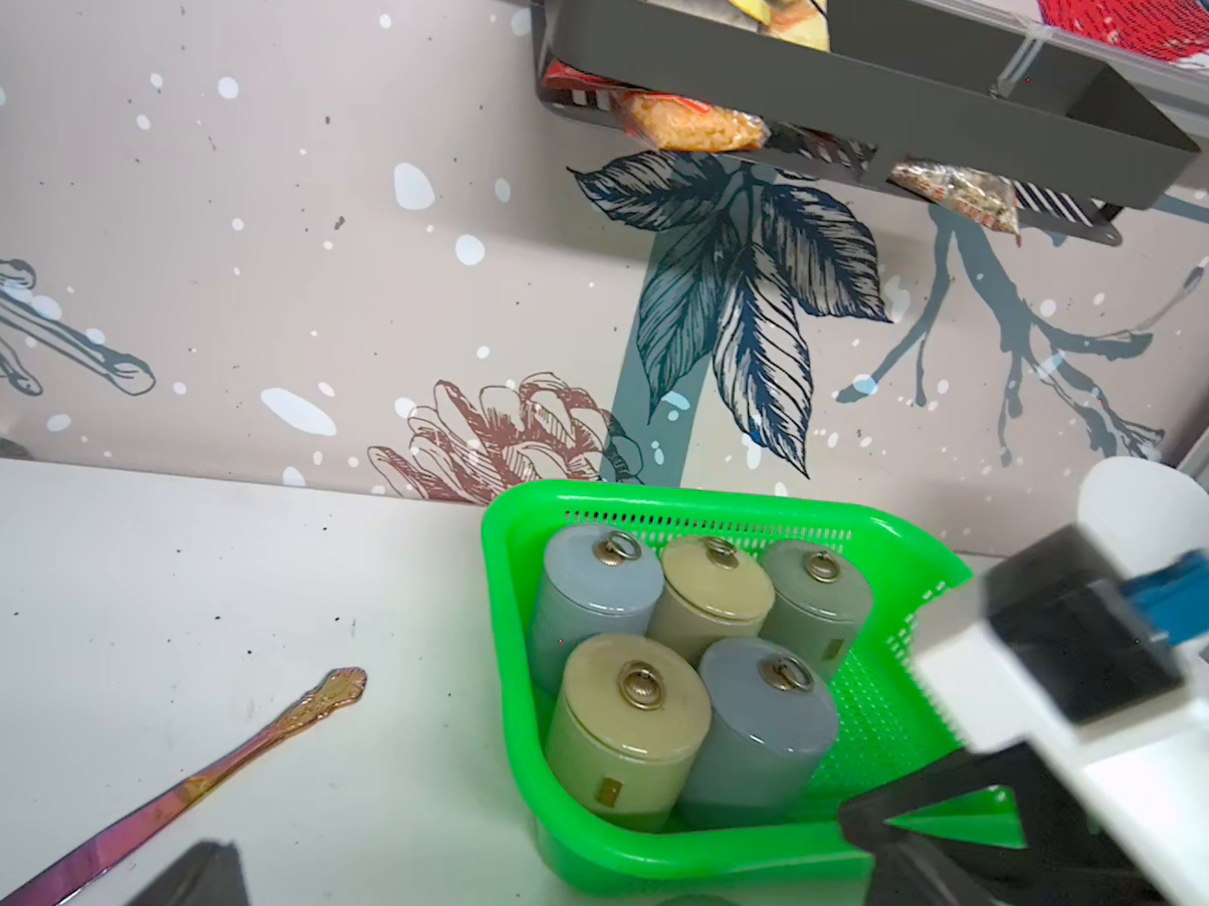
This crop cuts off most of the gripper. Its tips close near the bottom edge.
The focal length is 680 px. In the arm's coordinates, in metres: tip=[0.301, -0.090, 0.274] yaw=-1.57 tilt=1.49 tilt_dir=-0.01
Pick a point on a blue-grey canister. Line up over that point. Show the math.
Blue-grey canister: at (602, 582)
Going straight down, the gripper lands: below the image
Offset right in the image ~ 0.065 m
Offset up in the image ~ 0.273 m
Image right, in the arm's axes = (cos(yaw), sin(yaw)) = (cos(-1.57), sin(-1.57)) = (0.001, -1.000)
Image up, in the arm's axes = (-sin(yaw), cos(yaw)) = (1.000, 0.001)
Move = offset right * image right + offset up * image up = 0.065 * (0.001, -1.000) + 0.273 * (1.000, 0.001) = (0.273, -0.065) m
New position = tip + move = (0.301, -0.090) + (0.273, -0.065) = (0.574, -0.155) m
Length of the move = sqrt(0.273**2 + (-0.065)**2) = 0.281 m
Already lined up (within 0.02 m)? 0.281 >= 0.02, so no
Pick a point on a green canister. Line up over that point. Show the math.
Green canister: at (823, 607)
Going straight down, the gripper lands: below the image
Offset right in the image ~ 0.220 m
Offset up in the image ~ 0.293 m
Image right, in the arm's axes = (cos(yaw), sin(yaw)) = (cos(-1.57), sin(-1.57)) = (0.001, -1.000)
Image up, in the arm's axes = (-sin(yaw), cos(yaw)) = (1.000, 0.001)
Move = offset right * image right + offset up * image up = 0.220 * (0.001, -1.000) + 0.293 * (1.000, 0.001) = (0.293, -0.220) m
New position = tip + move = (0.301, -0.090) + (0.293, -0.220) = (0.594, -0.310) m
Length of the move = sqrt(0.293**2 + (-0.220)**2) = 0.366 m
Already lined up (within 0.02 m)? 0.366 >= 0.02, so no
